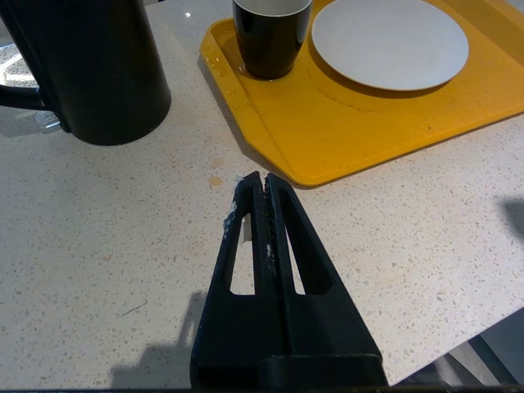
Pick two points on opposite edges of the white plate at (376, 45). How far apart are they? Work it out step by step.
True span ≈ 19.8 cm
Edges: (314, 45), (468, 45)
Span in pixels = 468 − 314 = 154 px
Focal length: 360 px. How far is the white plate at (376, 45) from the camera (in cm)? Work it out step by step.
Depth = focal length × true span ÷ span in pixels = 360 × 19.8 ÷ 154 = 46.3 cm
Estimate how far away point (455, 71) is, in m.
0.437
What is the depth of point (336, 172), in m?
0.375
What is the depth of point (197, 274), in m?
0.336
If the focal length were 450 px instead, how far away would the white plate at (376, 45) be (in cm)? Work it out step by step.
Depth = focal length × true span ÷ span in pixels = 450 × 19.8 ÷ 154 = 57.9 cm
